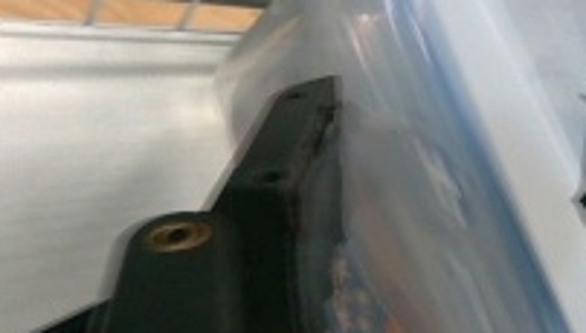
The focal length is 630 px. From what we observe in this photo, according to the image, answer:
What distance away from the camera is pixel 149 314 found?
2.64 inches

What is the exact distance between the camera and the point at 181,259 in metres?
0.07

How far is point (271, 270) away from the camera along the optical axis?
8.3cm

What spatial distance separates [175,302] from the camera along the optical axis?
68 millimetres
